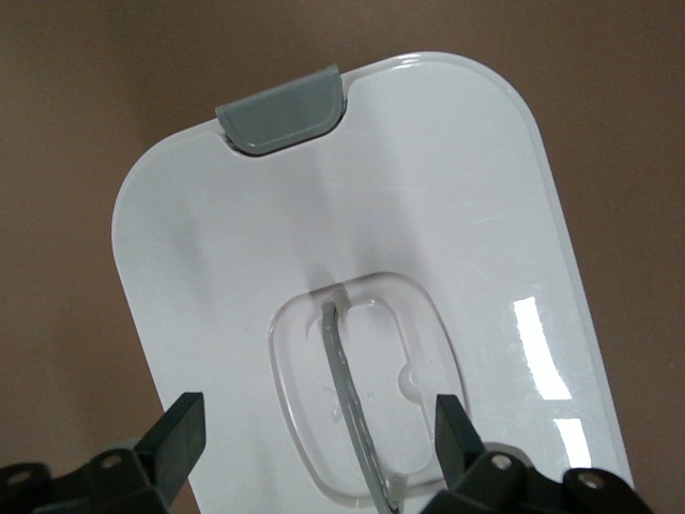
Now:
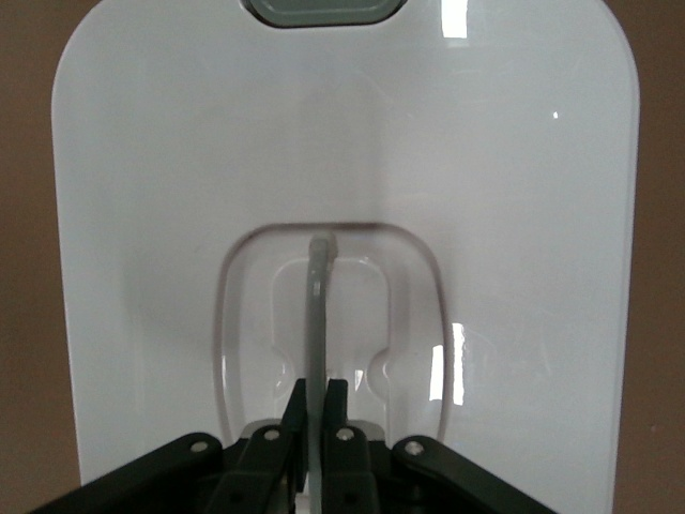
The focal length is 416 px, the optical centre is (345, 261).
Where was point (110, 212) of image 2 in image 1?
[176, 319]
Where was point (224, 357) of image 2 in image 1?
[289, 405]
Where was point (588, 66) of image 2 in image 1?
[490, 119]
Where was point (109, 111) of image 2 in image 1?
[157, 248]
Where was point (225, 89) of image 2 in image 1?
[234, 209]
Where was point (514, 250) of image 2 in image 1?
[478, 264]
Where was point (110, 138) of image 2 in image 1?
[163, 267]
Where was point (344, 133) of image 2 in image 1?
[328, 216]
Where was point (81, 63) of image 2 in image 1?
[130, 220]
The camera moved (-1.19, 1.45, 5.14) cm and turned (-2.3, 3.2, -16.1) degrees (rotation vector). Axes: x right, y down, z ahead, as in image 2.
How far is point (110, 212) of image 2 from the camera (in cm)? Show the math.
In image 1: (176, 319)
Lens distortion: small
With the camera's turn undone = (176, 319) rotated by (2.3, -3.2, 16.1) degrees = (142, 250)
Disparity in y = 250 - 212 = 38 px
Pixels from centre = 250 - 261 = -11 px
Depth = (focal length · move down - pixels from centre · move ahead) / disparity = (416 · 1.45 - (-11) · 5.14) / 38 = (603.2 - (-56.54)) / 38 = 659.74 / 38 = 17.4 cm
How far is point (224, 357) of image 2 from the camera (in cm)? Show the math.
In image 1: (289, 405)
Lens distortion: small
With the camera's turn undone = (289, 405) rotated by (2.3, -3.2, 16.1) degrees = (231, 364)
Disparity in x = 231 - 224 = 7 px, too small to triangulate
Estimated depth ≈ 17.4 cm
